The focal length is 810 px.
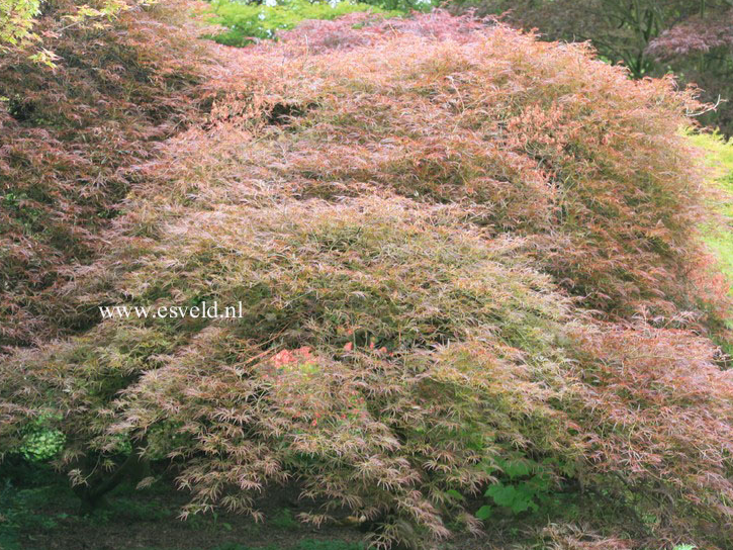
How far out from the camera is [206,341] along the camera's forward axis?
15.0 ft

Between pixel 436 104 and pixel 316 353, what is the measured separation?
2757 millimetres

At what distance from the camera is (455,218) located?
5.19 metres

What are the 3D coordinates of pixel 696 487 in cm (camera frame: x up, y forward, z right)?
(-121, 460, 186)

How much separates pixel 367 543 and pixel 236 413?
1.61 metres

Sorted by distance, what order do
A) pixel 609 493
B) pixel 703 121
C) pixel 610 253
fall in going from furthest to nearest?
pixel 703 121 > pixel 610 253 > pixel 609 493

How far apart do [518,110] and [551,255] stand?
1481mm

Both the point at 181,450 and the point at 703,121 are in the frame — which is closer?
the point at 181,450

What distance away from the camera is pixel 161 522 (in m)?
6.21

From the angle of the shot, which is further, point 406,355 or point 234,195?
point 234,195

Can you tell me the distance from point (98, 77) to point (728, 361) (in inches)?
235

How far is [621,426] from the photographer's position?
183 inches

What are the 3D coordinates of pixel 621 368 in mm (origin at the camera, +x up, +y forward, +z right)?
(-559, 4846, 1522)

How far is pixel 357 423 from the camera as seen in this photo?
4.13 metres

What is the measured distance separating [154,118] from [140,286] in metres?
2.41

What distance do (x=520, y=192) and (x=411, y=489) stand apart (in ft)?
8.06

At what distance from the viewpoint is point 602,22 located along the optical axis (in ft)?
43.7

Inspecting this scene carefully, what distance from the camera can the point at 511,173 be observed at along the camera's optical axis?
19.2 feet

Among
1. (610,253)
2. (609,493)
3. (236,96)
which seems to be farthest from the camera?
(236,96)

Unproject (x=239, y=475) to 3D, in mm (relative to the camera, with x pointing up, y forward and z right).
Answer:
(-1037, 4144, -659)

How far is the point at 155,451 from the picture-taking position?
4554mm

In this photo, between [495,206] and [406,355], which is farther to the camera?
[495,206]

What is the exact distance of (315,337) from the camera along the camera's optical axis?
4446 millimetres
